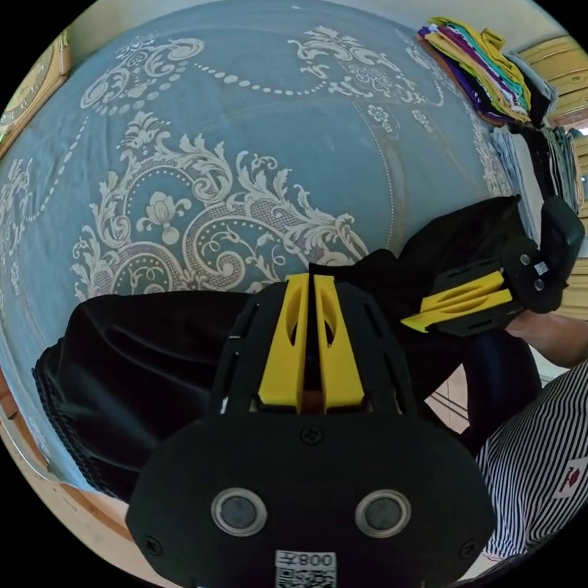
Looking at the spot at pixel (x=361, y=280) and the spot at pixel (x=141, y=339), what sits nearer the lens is the spot at pixel (x=141, y=339).
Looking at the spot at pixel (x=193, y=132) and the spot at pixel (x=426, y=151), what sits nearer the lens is the spot at pixel (x=193, y=132).
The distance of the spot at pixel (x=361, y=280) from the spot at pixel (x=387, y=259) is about 0.040 m.
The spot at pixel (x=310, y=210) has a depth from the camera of 0.196 m.
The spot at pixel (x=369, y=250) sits 0.211 m from the camera.
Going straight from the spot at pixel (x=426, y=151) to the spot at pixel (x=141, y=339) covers 0.431 m.
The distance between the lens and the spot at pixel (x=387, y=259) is 0.198 m.
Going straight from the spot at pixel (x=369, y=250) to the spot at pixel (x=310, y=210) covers 0.079 m.
